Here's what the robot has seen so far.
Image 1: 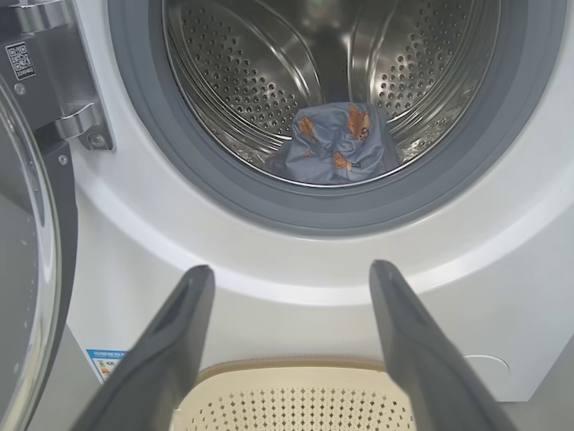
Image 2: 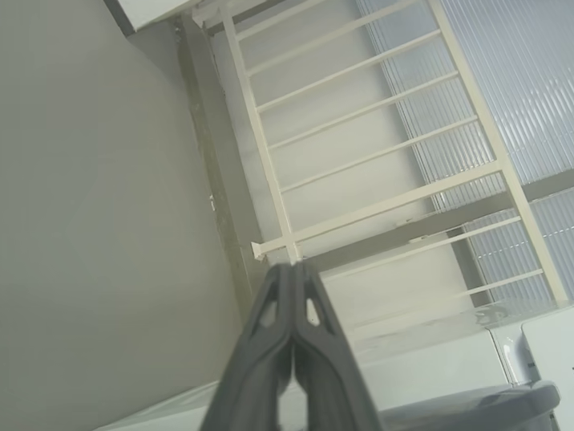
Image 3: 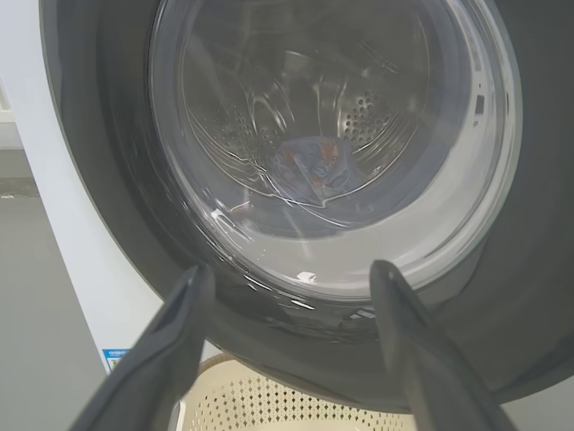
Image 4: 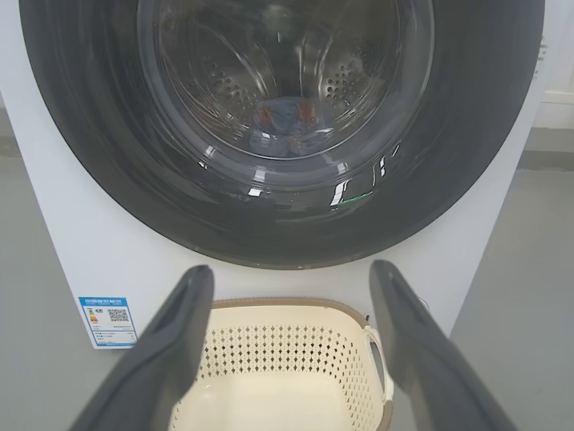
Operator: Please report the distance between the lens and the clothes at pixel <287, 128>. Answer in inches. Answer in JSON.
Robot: {"value_in": 18.3}
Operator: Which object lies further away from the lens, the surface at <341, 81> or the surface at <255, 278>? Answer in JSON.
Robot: {"value": "surface at <255, 278>"}
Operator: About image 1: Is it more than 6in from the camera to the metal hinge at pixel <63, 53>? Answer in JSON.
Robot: {"value": true}
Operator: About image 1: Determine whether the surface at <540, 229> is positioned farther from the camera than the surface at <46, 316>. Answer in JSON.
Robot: {"value": true}
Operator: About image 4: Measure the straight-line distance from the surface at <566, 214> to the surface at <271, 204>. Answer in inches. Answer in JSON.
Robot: {"value_in": 38.9}
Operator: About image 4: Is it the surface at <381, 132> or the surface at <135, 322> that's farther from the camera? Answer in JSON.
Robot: {"value": "surface at <135, 322>"}
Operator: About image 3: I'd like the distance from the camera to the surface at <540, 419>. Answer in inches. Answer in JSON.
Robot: {"value_in": 22.0}
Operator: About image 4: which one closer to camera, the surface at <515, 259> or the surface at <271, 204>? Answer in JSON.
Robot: {"value": "surface at <271, 204>"}
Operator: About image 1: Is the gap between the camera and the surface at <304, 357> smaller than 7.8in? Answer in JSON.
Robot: {"value": false}
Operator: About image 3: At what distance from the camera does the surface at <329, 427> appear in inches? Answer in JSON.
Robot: {"value_in": 22.1}
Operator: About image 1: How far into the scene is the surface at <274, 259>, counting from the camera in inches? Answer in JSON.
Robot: {"value_in": 15.4}
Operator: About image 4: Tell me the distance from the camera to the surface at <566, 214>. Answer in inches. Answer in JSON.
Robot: {"value_in": 41.0}
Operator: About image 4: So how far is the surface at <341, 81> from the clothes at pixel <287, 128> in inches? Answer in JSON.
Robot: {"value_in": 3.2}
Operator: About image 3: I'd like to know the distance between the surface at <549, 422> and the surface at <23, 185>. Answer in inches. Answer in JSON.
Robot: {"value_in": 49.0}
